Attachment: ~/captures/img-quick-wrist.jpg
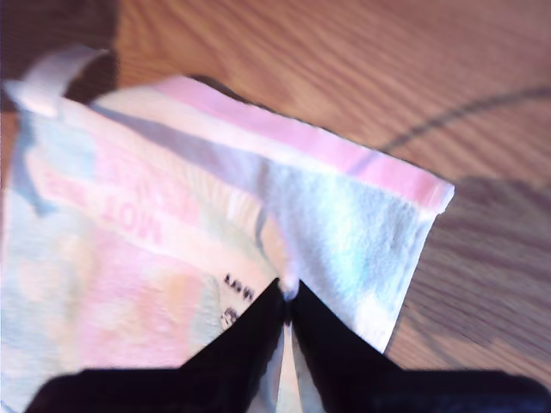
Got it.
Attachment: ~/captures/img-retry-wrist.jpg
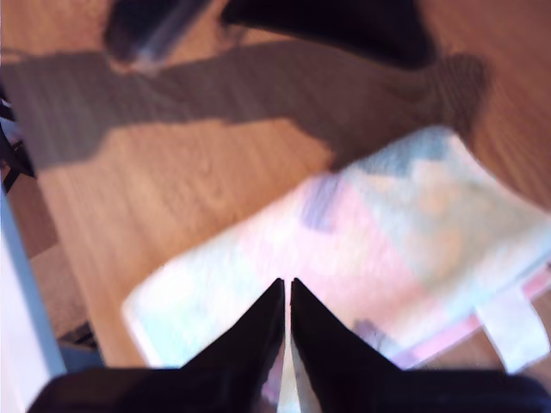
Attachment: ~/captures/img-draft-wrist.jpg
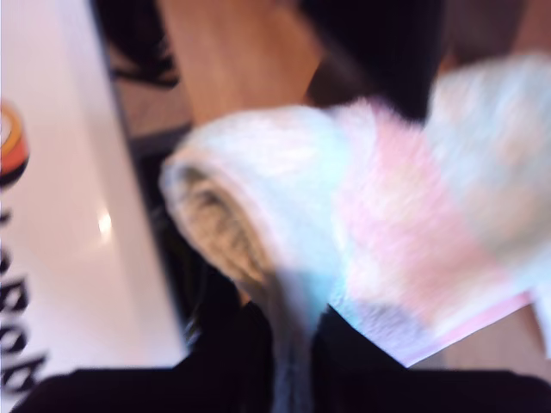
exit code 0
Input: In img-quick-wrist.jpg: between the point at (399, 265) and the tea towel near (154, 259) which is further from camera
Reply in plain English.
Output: From the camera's viewpoint, the farther of the point at (399, 265) and the tea towel near (154, 259) is the tea towel near (154, 259).
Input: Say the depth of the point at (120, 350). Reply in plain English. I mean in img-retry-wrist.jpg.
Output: The point at (120, 350) has a depth from the camera of 24.6 cm.
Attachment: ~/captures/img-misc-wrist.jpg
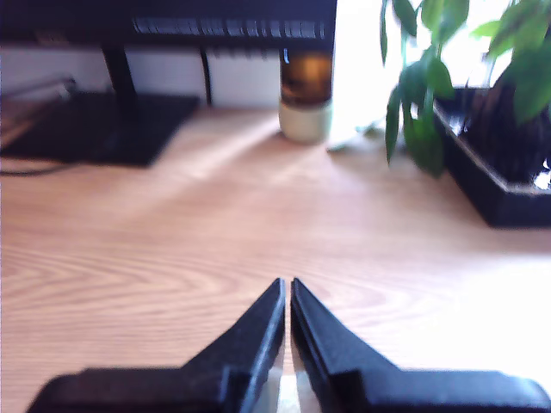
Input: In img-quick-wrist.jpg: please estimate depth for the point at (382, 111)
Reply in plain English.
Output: The distance between the lens and the point at (382, 111) is 15.7 cm.
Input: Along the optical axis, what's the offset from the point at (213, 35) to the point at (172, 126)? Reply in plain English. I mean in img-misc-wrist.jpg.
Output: The distance from the camera to the point at (172, 126) exceeds that to the point at (213, 35) by 9.9 cm.
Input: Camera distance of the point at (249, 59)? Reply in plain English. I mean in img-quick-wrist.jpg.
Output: The point at (249, 59) is at a depth of 17.8 cm.
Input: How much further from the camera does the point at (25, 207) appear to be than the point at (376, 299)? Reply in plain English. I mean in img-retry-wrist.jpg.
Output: The additional distance from the camera to the point at (25, 207), beyond the point at (376, 299), is 94.2 cm.
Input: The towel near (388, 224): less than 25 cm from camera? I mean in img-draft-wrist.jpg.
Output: yes
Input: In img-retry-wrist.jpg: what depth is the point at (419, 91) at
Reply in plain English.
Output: The point at (419, 91) sits 28.7 cm from the camera.
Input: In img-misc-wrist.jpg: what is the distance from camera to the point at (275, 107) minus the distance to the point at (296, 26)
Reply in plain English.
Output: Measured from the camera, the point at (275, 107) sits behind the point at (296, 26) by 17.4 cm.
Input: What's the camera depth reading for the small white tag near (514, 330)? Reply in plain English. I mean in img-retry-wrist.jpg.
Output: The z-distance from the camera to the small white tag near (514, 330) is 22.5 cm.
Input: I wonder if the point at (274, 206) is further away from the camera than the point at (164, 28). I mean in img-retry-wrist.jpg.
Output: yes
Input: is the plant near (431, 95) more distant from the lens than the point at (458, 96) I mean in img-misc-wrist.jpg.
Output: no
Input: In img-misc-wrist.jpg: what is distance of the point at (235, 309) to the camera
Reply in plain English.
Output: Looking through the camera, the point at (235, 309) is about 25.9 cm away.
